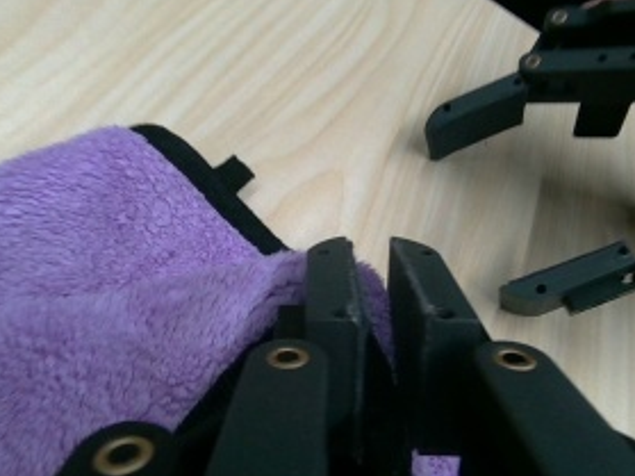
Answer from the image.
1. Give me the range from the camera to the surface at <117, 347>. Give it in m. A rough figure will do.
about 0.08 m
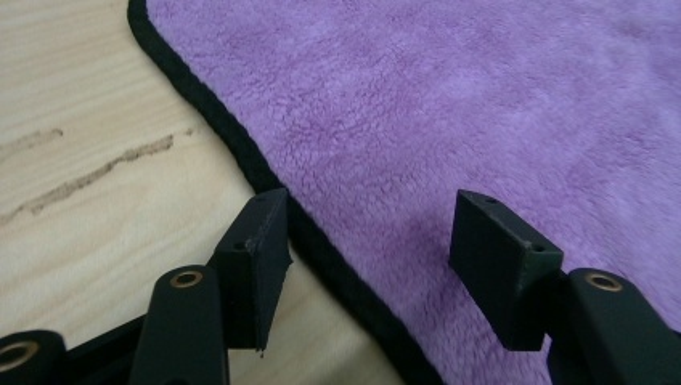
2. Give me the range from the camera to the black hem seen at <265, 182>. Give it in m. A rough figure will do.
about 0.12 m
